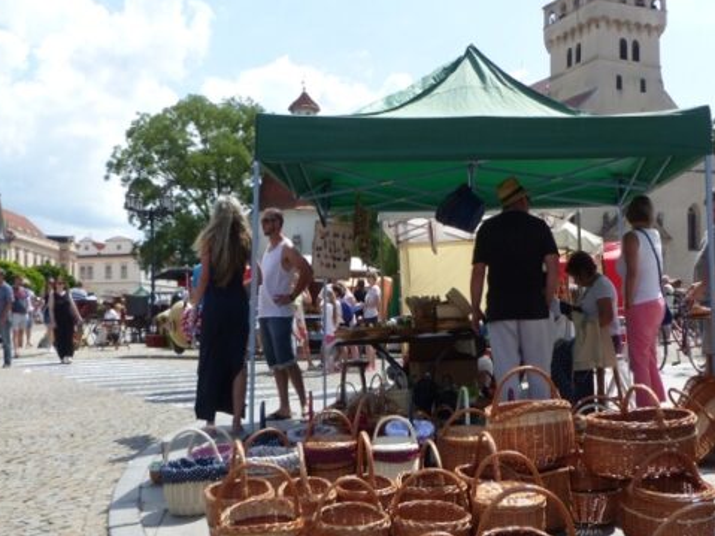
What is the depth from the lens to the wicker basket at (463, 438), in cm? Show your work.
Edges: (459, 409), (459, 466)
Physical span parallel to the image plane ≈ 31.2 cm
Apparent span = 466 − 409 = 57 px
Focal length ≈ 780 px
Depth = focal length × physical span / apparent span = 780 × 31.2 / 57 = 426.9 cm
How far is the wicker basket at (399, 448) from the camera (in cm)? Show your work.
Edges: (396, 414), (396, 482)
Physical span parallel to the image plane ≈ 35.9 cm
Apparent span = 482 − 414 = 68 px
Depth = focal length × physical span / apparent span = 780 × 35.9 / 68 = 411.8 cm
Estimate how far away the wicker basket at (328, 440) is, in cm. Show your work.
Edges: (331, 408), (331, 480)
Physical span parallel to the image plane ≈ 37.7 cm
Apparent span = 480 − 408 = 72 px
Depth = focal length × physical span / apparent span = 780 × 37.7 / 72 = 408.4 cm
